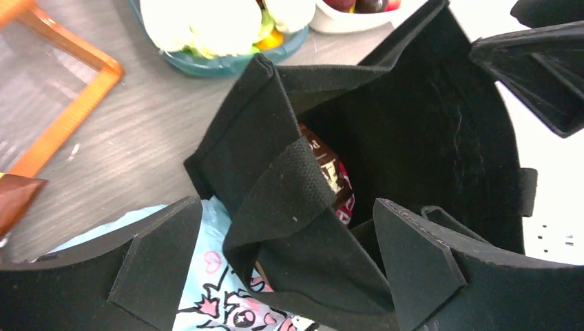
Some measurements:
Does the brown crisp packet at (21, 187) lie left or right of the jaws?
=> left
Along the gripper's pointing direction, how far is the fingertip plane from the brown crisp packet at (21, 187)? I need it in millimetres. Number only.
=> 81
